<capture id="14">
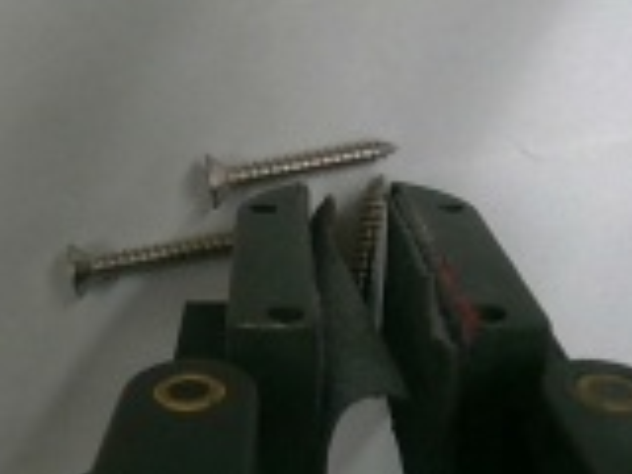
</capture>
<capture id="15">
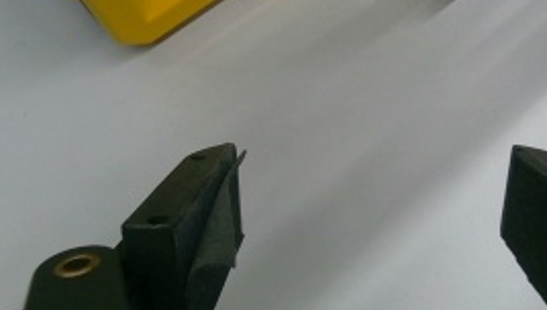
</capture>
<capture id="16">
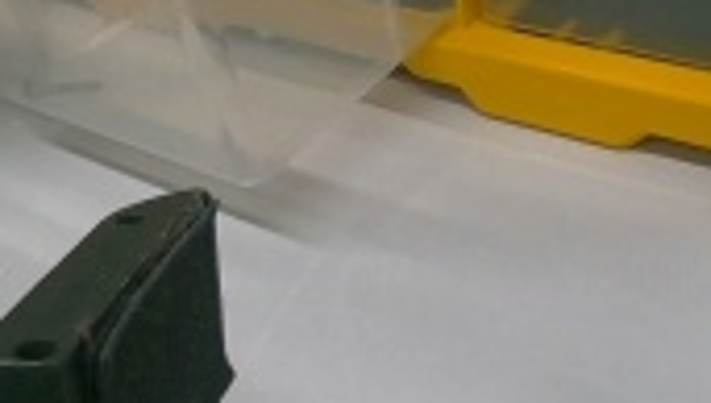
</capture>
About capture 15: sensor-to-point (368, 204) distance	20.0 centimetres
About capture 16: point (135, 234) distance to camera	9.3 centimetres
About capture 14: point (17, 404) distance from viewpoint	10.9 centimetres
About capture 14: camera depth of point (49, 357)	11.0 centimetres
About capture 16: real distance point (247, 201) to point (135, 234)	18.4 centimetres
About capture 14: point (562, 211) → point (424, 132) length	2.1 centimetres
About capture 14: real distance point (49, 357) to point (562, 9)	8.1 centimetres
